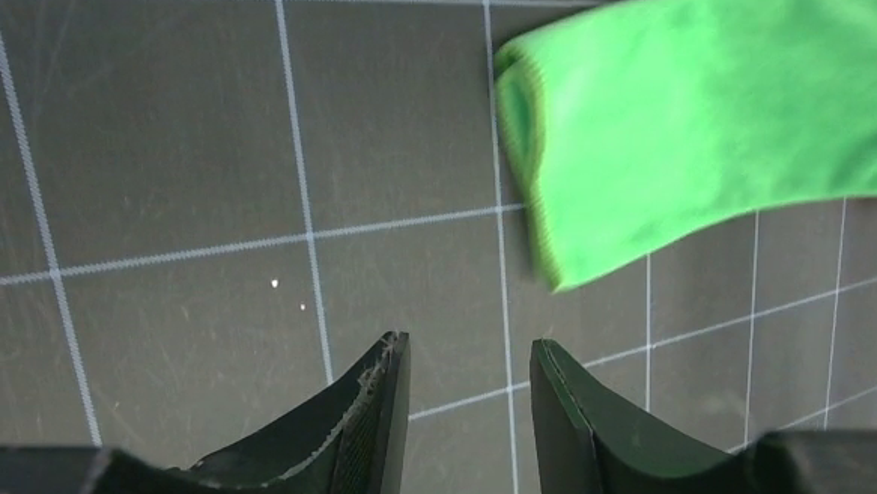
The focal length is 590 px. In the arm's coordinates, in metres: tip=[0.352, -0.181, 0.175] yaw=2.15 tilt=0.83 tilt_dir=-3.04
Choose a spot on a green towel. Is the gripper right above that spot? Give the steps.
Green towel: at (664, 115)
Where the gripper would land: (324, 266)
Offset right in the image ≈ 0.198 m
Offset up in the image ≈ 0.081 m
Image right, in the arm's axes = (cos(yaw), sin(yaw)) = (cos(2.15), sin(2.15)) = (-0.547, 0.837)
Image up, in the arm's axes = (-sin(yaw), cos(yaw)) = (-0.837, -0.547)
Move = offset right × image right + offset up × image up = 0.198 × (-0.547, 0.837) + 0.081 × (-0.837, -0.547) = (-0.176, 0.121) m
Goal = tip + move = (0.352, -0.181) + (-0.176, 0.121) = (0.176, -0.060) m
Length of the move = √((-0.176)² + 0.121²) = 0.214 m
Lined up (within 0.02 m)? 0.214 ≥ 0.02, so no
